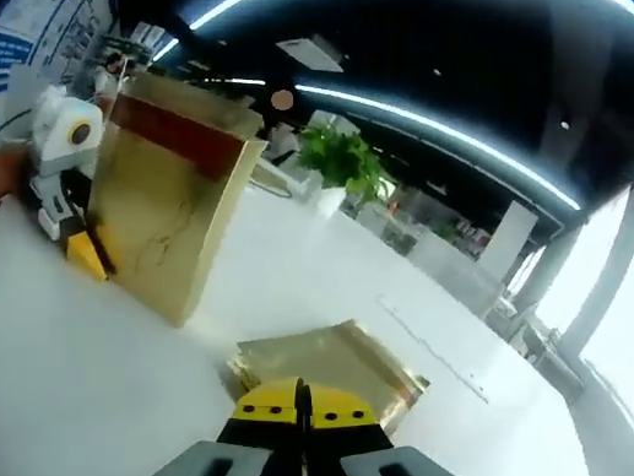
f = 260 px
Q: The mask box located at <167, 206> is how far from the camera? (in centimetres) Roughly is fine. Format: JSON
A: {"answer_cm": 15}
Q: Camera-to-flat gold mask packet located at <332, 360> range? (in centimetres) Roughly is fine. Format: JSON
A: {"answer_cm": 21}
Q: The spot at pixel <120, 416> — depth? (in centimetres) Roughly is fine. Format: JSON
A: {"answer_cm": 9}
Q: Which one's nearer, the spot at pixel <477, 122> or the spot at pixel <325, 325>? Format: JSON
A: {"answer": "spot at pixel <325, 325>"}
Q: depth of the spot at pixel <249, 403>
(in centimetres) Roughly is fine. Format: JSON
A: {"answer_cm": 8}
